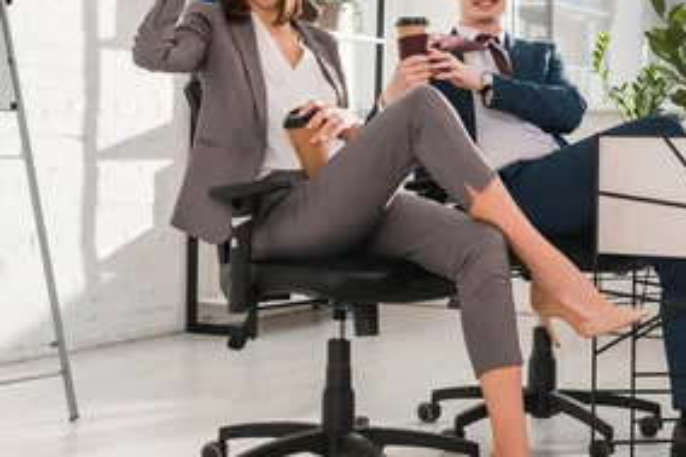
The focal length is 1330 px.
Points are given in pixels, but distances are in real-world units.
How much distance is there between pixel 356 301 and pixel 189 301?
2264 millimetres

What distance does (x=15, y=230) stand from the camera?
3.85 metres

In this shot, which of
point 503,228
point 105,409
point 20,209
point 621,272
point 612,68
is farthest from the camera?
point 612,68

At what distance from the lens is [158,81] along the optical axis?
173 inches

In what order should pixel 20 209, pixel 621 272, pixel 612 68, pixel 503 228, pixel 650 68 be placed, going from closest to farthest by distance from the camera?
pixel 503 228
pixel 621 272
pixel 20 209
pixel 650 68
pixel 612 68

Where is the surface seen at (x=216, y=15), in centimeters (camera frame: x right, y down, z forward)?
(-25, -41, 255)

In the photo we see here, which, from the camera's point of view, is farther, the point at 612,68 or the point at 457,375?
the point at 612,68

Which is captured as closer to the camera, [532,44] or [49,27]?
[532,44]

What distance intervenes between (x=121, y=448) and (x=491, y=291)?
3.24 ft

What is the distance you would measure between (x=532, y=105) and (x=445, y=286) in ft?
2.21

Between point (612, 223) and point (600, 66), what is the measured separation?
111 inches

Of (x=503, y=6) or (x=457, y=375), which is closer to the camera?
(x=503, y=6)

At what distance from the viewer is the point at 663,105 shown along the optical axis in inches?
202

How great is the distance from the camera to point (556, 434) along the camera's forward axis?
3.06m

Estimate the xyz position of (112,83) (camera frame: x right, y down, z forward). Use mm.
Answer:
(-729, -458, 4174)

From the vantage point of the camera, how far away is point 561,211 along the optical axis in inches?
107

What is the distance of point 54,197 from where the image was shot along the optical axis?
398 centimetres

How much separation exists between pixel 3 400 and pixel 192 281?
4.07 ft

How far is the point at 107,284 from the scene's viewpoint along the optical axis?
422cm

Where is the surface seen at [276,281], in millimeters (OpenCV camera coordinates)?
(-118, 93, 2365)

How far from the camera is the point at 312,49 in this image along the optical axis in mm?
2672

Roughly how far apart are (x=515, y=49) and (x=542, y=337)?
668mm

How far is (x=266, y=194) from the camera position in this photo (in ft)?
7.86
